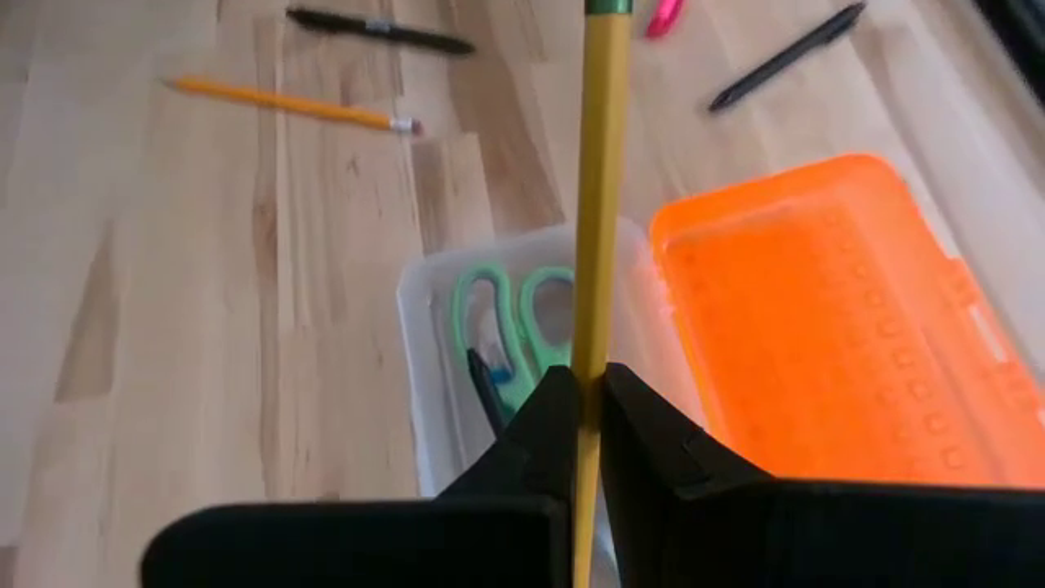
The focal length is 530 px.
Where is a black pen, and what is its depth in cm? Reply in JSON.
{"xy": [735, 97], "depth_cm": 34.3}
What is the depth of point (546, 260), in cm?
28.4
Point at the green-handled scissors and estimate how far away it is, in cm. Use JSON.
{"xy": [520, 334], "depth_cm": 27.2}
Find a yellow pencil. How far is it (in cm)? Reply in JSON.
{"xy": [198, 84], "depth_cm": 36.5}
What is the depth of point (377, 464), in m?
0.274
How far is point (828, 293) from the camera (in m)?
0.288
